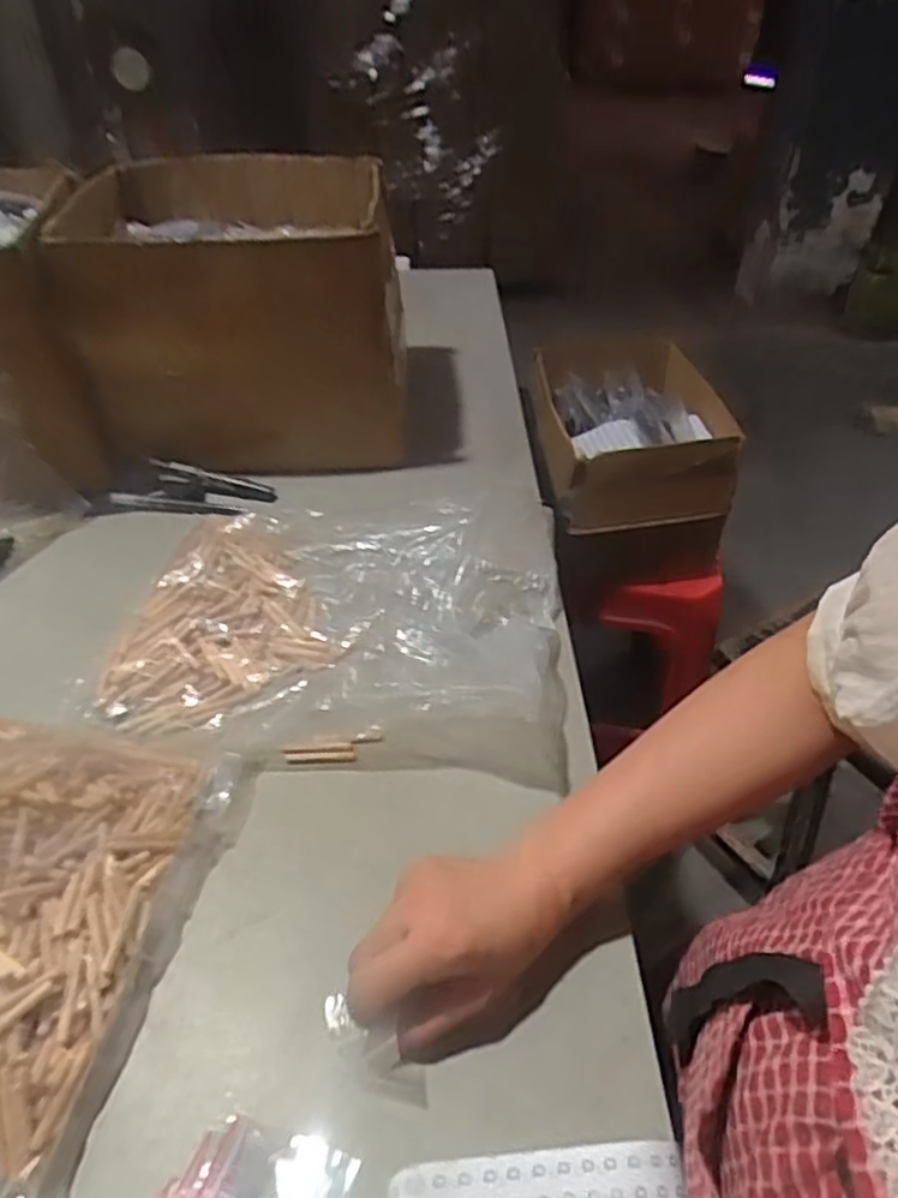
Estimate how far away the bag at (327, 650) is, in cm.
60.7
